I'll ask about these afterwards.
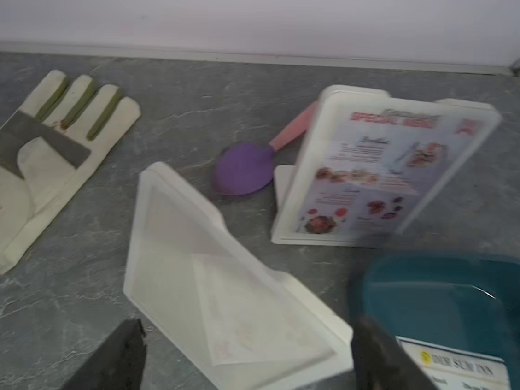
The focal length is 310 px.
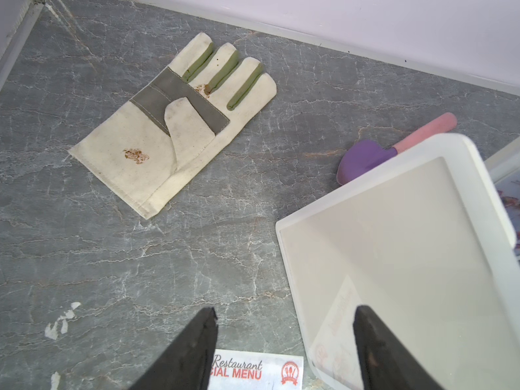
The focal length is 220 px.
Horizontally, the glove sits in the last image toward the left.
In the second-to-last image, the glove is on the left.
